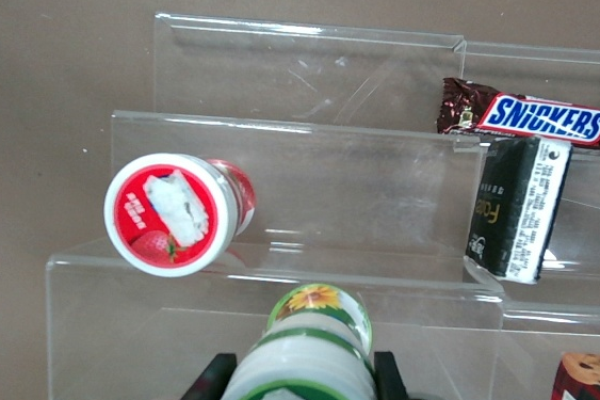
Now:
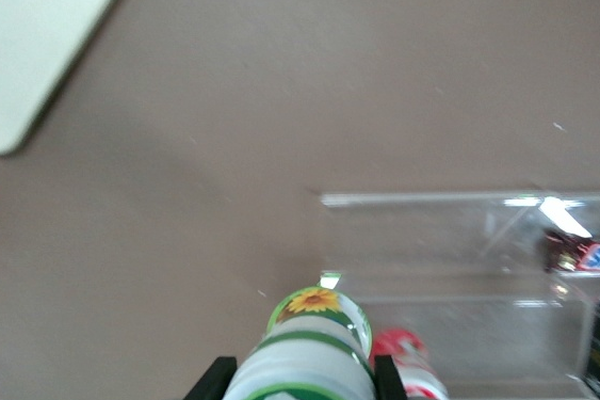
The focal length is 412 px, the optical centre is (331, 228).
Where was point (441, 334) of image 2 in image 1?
[308, 218]
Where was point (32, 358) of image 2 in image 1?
out of view
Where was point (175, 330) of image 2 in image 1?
out of view
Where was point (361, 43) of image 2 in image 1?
out of view
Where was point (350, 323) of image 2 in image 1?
moved
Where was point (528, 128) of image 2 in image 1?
out of view
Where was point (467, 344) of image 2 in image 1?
[340, 234]
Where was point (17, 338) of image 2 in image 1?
out of view
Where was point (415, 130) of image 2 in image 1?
out of view
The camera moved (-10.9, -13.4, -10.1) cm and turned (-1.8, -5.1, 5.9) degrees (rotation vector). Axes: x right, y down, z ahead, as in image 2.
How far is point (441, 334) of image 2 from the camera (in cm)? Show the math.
In image 1: (308, 218)
Lens distortion: small
With the camera's turn undone = (308, 218) rotated by (1.8, 5.1, -5.9) degrees = (343, 206)
Parallax in y = 206 - 334 = -128 px
Pixels from centre = 206 - 228 = -22 px
Depth = (focal length · move down - pixels from centre · move ahead) / parallax = (412 · (-13.4) - (-22) · (-10.1)) / (-128) = (-5520.8 - 222.2) / (-128) = -5743 / (-128) = 44.9 cm
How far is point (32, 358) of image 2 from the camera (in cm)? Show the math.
In image 1: out of view, so can't triangulate
Depth by eye ≈ 47.0 cm
